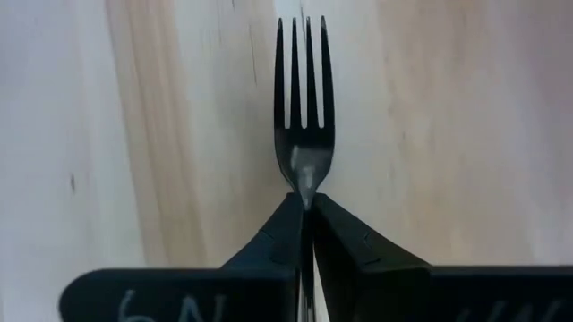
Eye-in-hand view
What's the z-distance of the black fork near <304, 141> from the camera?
10.9 cm
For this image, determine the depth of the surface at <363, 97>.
12.4 cm
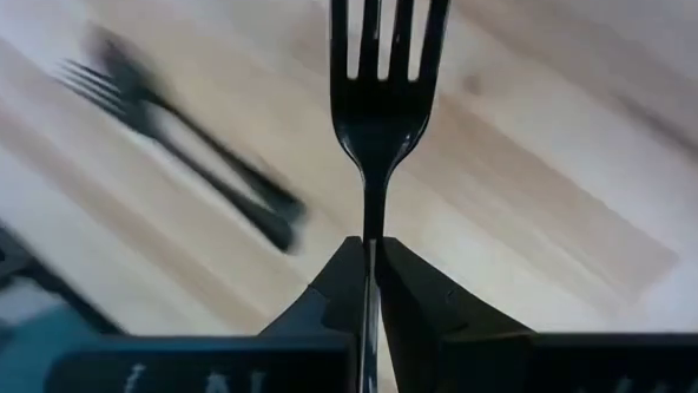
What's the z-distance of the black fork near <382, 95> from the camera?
9.8 cm
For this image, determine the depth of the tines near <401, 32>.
9.7 cm
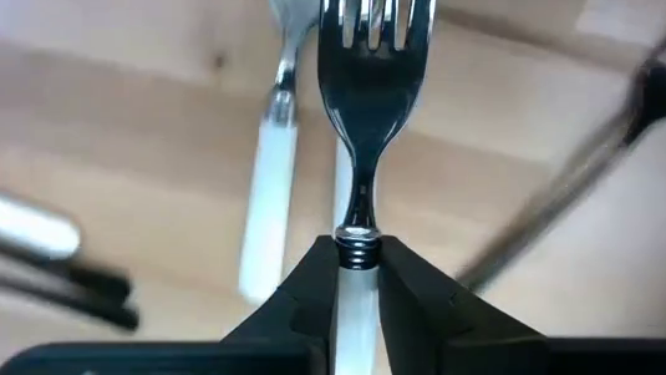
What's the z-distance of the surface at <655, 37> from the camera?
12.6 cm
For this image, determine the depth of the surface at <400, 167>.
15.4 cm
